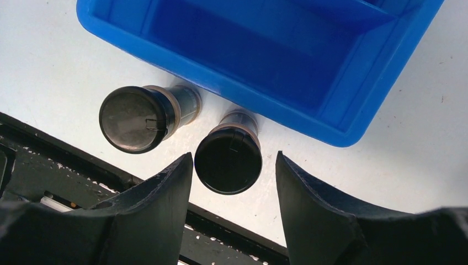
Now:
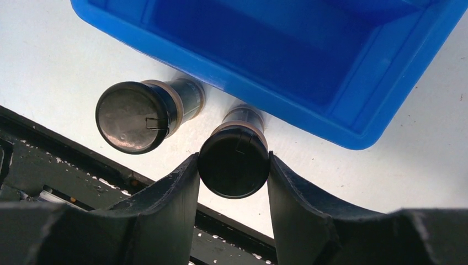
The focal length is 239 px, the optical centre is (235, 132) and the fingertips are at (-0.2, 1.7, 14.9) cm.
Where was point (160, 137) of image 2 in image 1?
[159, 137]
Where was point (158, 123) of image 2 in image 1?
[157, 124]
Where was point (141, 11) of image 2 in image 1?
[140, 23]
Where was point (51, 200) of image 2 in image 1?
[51, 205]
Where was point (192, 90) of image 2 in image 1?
[189, 95]
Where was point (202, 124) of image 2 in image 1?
[199, 128]
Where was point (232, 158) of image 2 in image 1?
[227, 155]
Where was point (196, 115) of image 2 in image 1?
[193, 120]
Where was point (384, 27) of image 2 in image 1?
[366, 35]
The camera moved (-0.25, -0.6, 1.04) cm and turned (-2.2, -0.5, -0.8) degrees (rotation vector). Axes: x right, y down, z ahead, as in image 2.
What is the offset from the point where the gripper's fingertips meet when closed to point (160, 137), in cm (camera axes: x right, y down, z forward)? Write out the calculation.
Match in image 1: (159, 137)
Lens distortion: small
With the camera's turn undone = (159, 137) rotated by (2.2, 0.5, 0.8) degrees = (161, 127)
Parallax in y = 127 − 137 = -10 px
Pixels from centre = 127 − 132 = -5 px
Depth = (focal length × move down − pixels from centre × move ahead) ÷ parallax = (239 × (-0.6) − (-5) × 1.04) ÷ (-10) = (-143.4 − (-5.2)) ÷ (-10) = -138.2 ÷ (-10) = 13.8 cm
Right of the camera = (x − centre x) × depth ÷ focal length = (160 − 235) × 13.8 ÷ 239 = -4.3 cm
Down from the camera = (y − centre y) × depth ÷ focal length = (137 − 132) × 13.8 ÷ 239 = 0.3 cm
From the fingertips = (right, down, depth) − fingertips = (-4.3, 0.3, 13.8) − (-0.2, 1.7, 14.9) = (-4.1, -1.4, -1.1) cm
Would the fingertips close on that exact spot? maybe
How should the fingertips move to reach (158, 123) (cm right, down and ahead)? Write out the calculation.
Match in image 1: (157, 124)
Lens distortion: small
With the camera's turn undone = (157, 124) rotated by (2.2, 0.5, 0.8) degrees = (159, 114)
Parallax in y = 114 − 123 = -9 px, too small to triangulate
Depth by eye ≈ 13.0 cm
Right of the camera = (x − centre x) × depth ÷ focal length = (158 − 235) × 13.0 ÷ 239 = -4.2 cm
Down from the camera = (y − centre y) × depth ÷ focal length = (123 − 132) × 13.0 ÷ 239 = -0.5 cm
From the fingertips = (right, down, depth) − fingertips = (-4.2, -0.5, 13.0) − (-0.2, 1.7, 14.9) = (-4.0, -2.2, -1.9) cm
Would the fingertips close on that exact spot? no
